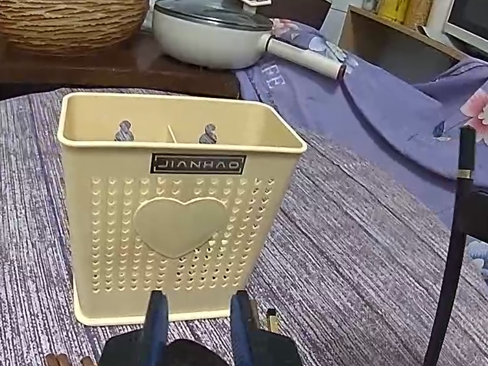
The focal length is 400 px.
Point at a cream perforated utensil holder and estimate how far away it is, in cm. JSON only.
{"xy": [173, 186], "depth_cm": 22.3}
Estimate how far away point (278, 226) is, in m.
0.422
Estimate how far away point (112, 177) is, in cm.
20.9
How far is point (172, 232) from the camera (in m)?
0.243
